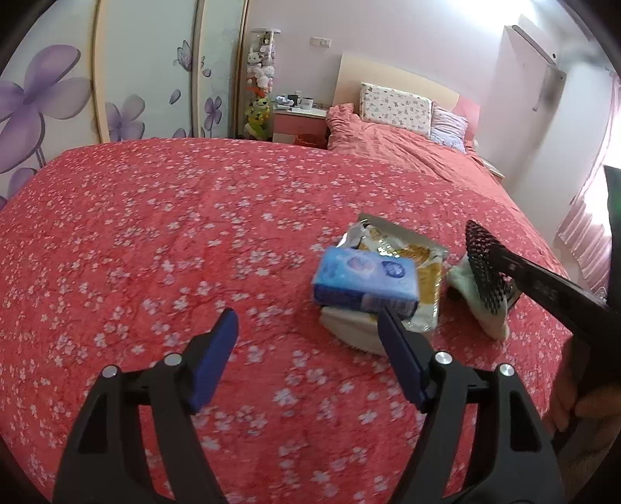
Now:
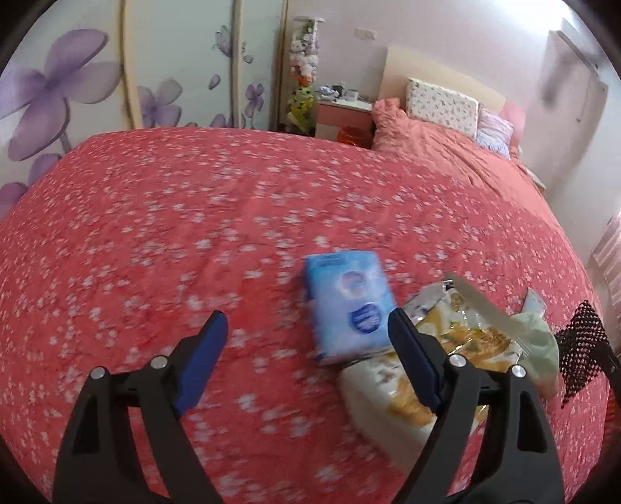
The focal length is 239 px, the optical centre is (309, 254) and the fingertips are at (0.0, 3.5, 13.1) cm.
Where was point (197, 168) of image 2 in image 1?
[164, 171]
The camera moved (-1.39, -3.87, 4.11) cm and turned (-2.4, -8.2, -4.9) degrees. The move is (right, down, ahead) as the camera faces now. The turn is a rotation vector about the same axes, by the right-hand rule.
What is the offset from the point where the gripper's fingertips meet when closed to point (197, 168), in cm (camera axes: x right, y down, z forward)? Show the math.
Same point in image 1: (164, 171)
Lens distortion: too large to triangulate
Estimated depth ≈ 25.3 cm
Right of the camera ≈ -13.6 cm
Down from the camera ≈ -10.4 cm
From the fingertips = (right, down, depth) - fingertips = (-13.6, -10.4, 25.3) - (0.0, 3.5, 13.1) = (-13.6, -13.9, 12.2) cm
Would closing now pinch that exact spot? no
